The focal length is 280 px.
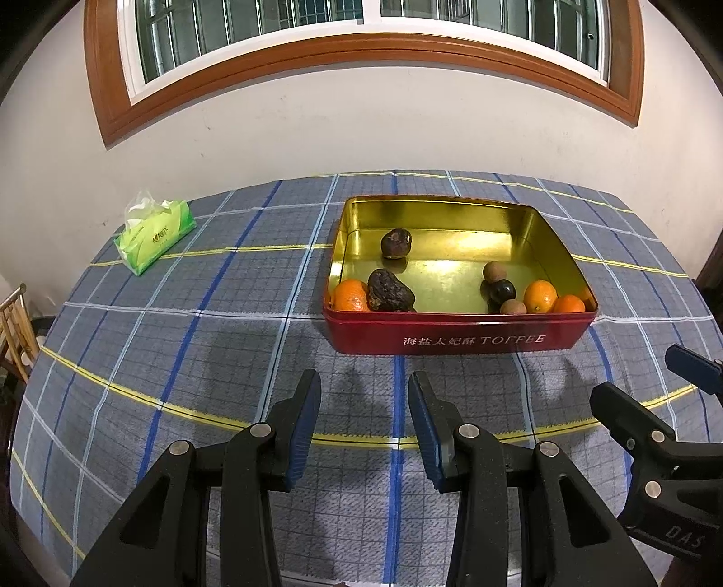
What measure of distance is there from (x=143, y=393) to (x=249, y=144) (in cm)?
56.5

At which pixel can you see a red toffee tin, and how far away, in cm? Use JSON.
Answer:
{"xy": [457, 334], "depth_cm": 19.5}

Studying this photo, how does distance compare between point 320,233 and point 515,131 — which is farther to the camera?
point 515,131

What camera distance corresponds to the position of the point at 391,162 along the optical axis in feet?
1.88

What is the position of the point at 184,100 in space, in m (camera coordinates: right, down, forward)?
(-0.412, -0.474, 0.407)

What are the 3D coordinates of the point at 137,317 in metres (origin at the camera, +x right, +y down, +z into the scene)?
(-0.287, 0.015, 0.268)

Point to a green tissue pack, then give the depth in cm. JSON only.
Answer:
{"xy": [156, 237], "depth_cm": 32.8}

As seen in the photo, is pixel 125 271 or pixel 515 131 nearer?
pixel 125 271

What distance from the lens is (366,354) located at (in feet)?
0.73

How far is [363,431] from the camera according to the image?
181 mm

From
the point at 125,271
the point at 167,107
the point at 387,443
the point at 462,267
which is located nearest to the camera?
the point at 387,443

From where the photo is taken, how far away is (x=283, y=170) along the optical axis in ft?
1.91

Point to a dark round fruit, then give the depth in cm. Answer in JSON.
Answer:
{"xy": [502, 291], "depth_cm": 23.3}

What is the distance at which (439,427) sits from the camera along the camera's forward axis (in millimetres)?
77

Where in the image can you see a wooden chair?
(16,334)

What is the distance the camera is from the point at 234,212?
1.345 ft

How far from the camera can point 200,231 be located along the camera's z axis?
385mm

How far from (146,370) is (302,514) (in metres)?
0.21

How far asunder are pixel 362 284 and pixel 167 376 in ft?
0.68

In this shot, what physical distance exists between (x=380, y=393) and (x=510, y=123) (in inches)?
25.72

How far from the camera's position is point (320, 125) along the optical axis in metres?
0.51
